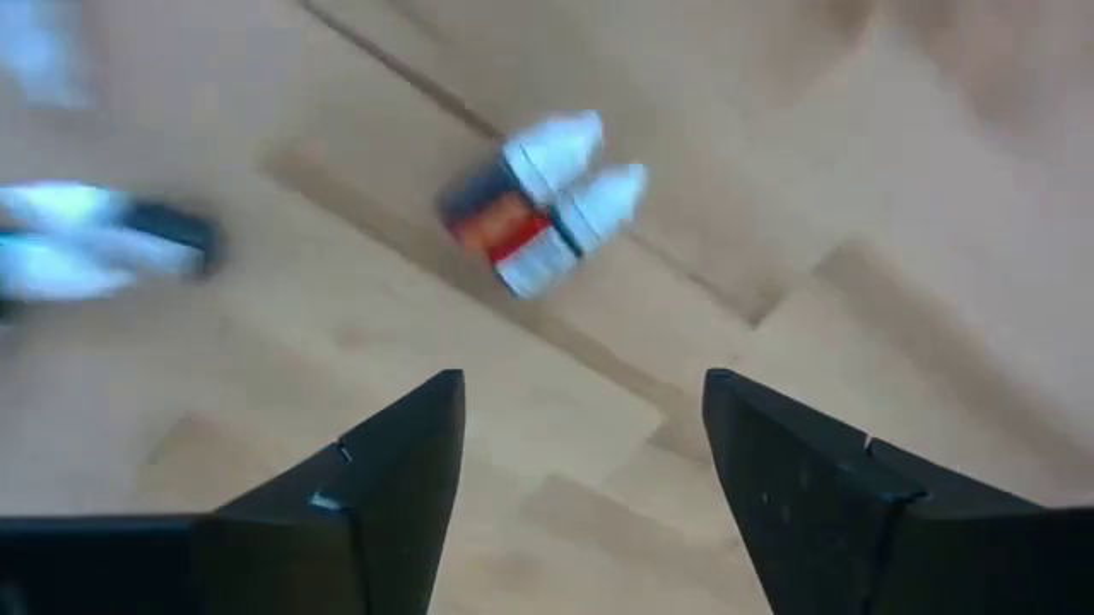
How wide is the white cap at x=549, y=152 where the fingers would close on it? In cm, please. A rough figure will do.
About 2 cm across.
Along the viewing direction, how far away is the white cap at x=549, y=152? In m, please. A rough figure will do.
0.15 m.
